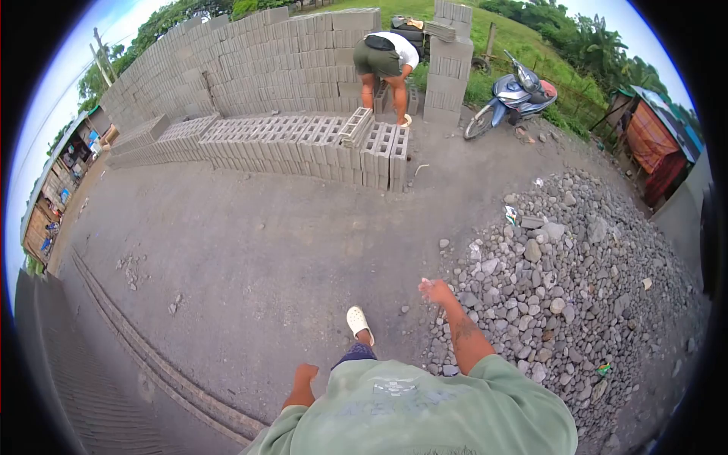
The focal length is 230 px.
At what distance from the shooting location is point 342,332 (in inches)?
53.09

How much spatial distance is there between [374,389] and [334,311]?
3.755 ft

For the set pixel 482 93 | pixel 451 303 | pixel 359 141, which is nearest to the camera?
pixel 451 303

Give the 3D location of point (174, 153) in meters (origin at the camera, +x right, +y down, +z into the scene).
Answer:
(-2.515, -1.166, 2.196)

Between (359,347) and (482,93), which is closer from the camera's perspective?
(359,347)

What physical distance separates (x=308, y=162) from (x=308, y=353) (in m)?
1.425

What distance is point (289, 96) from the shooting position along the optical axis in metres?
2.373

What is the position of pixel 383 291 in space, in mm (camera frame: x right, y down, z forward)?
(133, 320, 1449)

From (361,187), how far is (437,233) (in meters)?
0.693

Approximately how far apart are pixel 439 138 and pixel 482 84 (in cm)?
169.4

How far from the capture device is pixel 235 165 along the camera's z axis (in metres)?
2.021

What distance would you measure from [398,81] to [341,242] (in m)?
1.494

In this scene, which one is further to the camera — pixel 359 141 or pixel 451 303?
pixel 359 141

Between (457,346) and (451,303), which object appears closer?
(457,346)

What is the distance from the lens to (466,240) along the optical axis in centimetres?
158.2

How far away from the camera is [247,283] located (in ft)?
5.021

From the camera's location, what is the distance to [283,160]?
1.787 metres

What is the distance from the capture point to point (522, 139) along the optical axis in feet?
6.969

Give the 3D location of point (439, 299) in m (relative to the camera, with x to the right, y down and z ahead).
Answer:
(0.202, 0.154, 0.580)

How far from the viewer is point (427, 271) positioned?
4.945ft

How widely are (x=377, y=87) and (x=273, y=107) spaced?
54.10 inches

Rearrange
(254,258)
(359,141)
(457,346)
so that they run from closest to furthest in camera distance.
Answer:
(457,346) < (359,141) < (254,258)

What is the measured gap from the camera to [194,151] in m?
2.112
